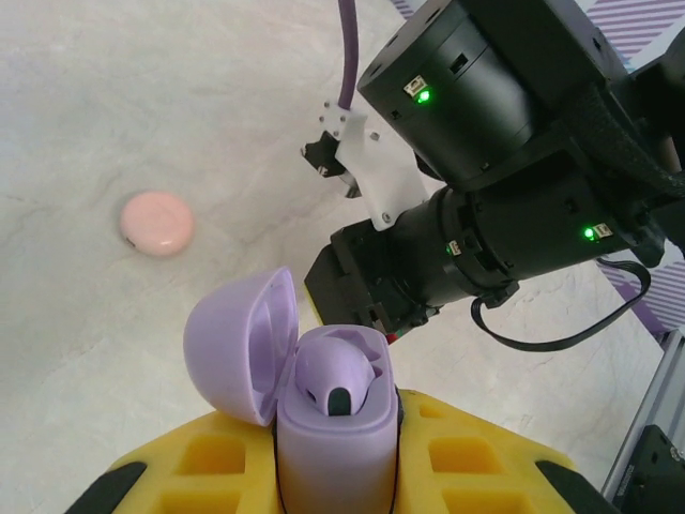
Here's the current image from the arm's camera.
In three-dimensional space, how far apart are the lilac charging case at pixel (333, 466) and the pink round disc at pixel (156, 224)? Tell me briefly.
27.0 centimetres or so.
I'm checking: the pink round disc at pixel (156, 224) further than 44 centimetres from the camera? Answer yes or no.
no
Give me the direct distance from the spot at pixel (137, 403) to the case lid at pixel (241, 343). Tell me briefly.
Roughly 23.1 centimetres in a straight line.
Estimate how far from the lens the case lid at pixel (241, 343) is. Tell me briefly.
Approximately 6.4 centimetres.
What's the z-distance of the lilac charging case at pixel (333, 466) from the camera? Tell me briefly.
Roughly 6.1 centimetres.
